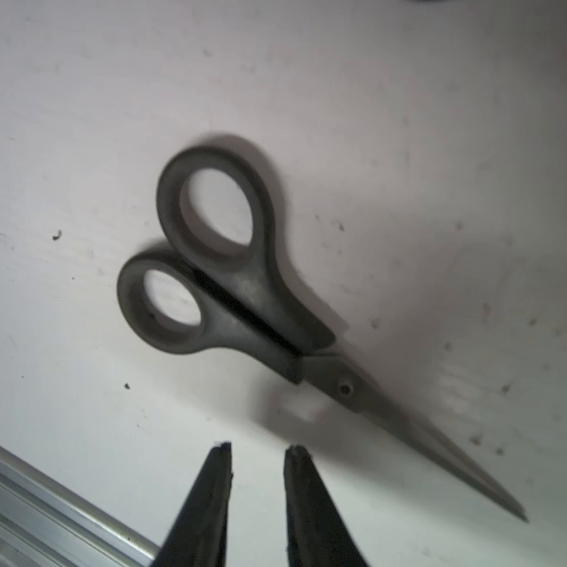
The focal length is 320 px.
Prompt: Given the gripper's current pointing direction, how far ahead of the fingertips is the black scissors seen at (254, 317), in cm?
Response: Approx. 1.9 cm.

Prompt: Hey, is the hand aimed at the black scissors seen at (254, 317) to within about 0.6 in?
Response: No

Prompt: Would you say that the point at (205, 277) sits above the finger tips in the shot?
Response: Yes.

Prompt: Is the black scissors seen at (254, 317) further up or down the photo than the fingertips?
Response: Up.

